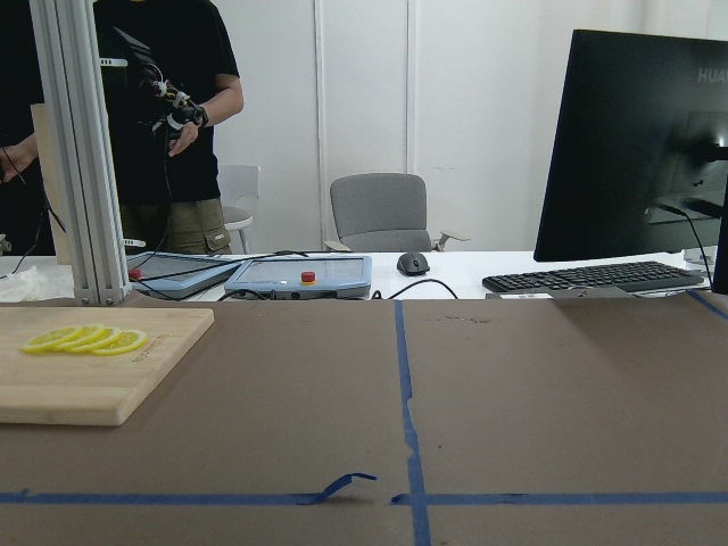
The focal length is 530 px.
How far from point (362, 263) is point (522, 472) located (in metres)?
0.843

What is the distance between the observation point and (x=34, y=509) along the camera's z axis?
33.9 centimetres

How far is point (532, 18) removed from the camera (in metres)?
2.386

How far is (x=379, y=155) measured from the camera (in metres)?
2.557

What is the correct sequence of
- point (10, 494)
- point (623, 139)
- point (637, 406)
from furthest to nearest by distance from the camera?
point (623, 139) > point (637, 406) > point (10, 494)

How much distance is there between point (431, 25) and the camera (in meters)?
2.387

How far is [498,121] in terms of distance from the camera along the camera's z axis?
2513 mm

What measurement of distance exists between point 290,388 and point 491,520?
227 millimetres

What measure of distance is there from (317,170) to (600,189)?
1.941 m

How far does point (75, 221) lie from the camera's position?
0.673m

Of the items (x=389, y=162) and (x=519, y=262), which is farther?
(x=389, y=162)

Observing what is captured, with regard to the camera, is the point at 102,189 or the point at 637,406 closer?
the point at 637,406

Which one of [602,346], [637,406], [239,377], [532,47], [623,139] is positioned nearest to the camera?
[637,406]

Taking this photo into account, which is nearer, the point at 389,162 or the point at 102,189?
the point at 102,189

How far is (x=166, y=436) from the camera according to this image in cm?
41.8

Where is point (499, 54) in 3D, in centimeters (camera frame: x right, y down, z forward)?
(62.1, -100.3, 242.7)

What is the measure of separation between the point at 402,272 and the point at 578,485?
34.13 inches

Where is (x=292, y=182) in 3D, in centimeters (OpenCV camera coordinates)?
(-35.7, -43.7, 259.0)

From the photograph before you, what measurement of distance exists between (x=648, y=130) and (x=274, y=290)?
690 millimetres

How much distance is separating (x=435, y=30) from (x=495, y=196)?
2.714 ft

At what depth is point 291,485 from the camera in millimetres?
361

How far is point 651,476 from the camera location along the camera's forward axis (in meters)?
0.364

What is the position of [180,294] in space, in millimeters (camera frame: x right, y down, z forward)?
(-369, 45, 1049)
